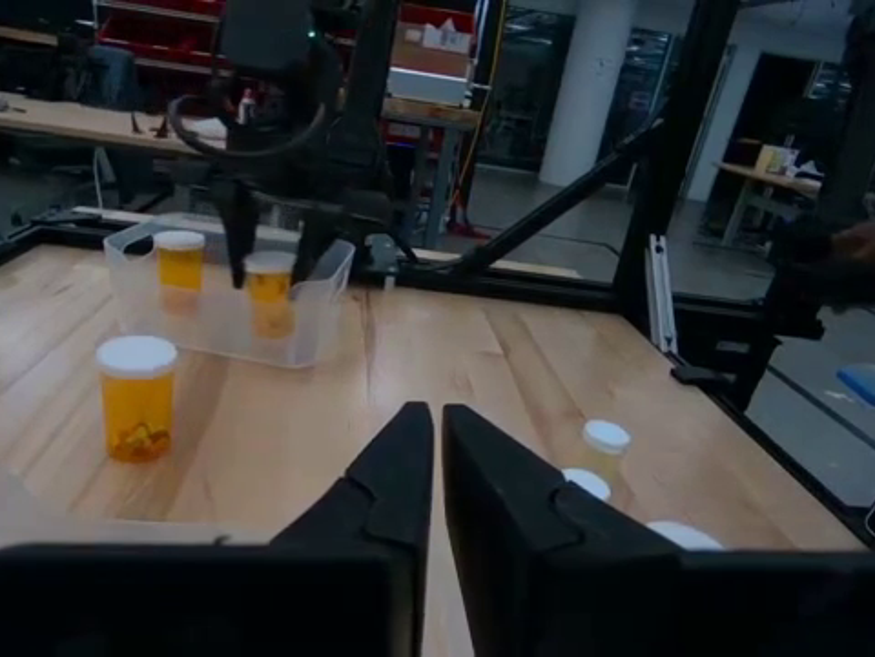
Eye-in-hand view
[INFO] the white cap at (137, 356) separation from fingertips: 29 cm
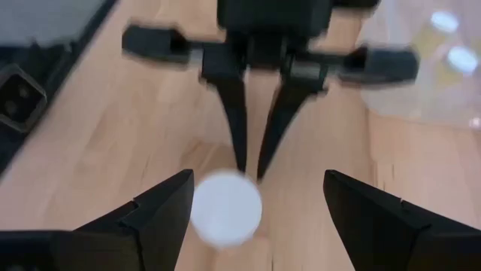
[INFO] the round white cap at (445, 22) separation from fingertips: 27 cm
